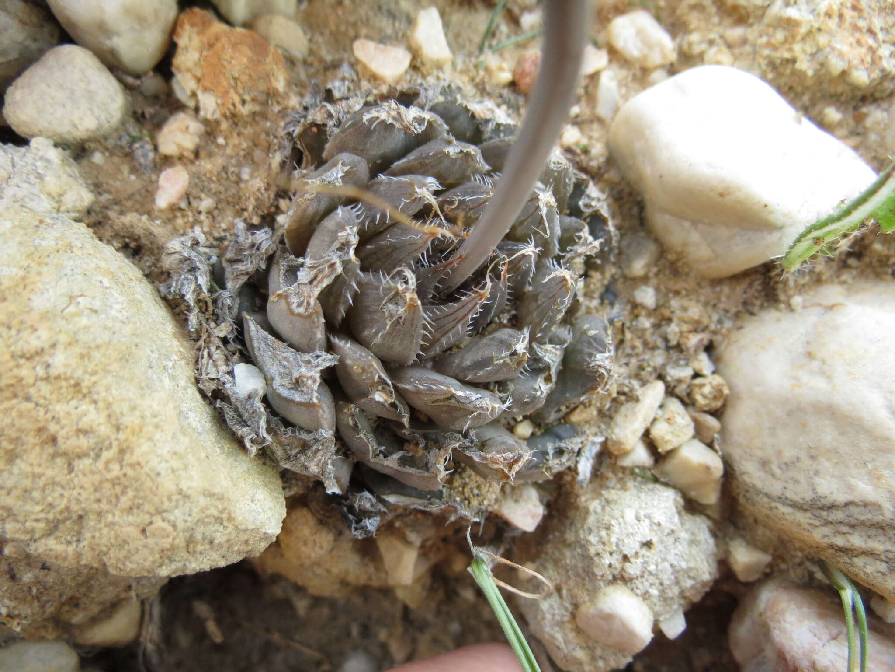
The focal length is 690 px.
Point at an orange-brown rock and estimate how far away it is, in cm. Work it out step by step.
Location: (225, 66)
Endpoints: (174, 36), (276, 98)
Apparent size = sqrt((276 - 174)^2 + (98 - 36)^2) = 119 px
Physical size: about 1.5 cm
Distance = focal length * physical size / apparent size = 690 * 1.5 / 119 = 8.7 cm
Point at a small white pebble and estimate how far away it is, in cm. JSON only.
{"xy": [617, 619], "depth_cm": 8.4}
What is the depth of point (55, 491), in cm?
6.2
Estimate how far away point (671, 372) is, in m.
0.09
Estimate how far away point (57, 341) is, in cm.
6.1
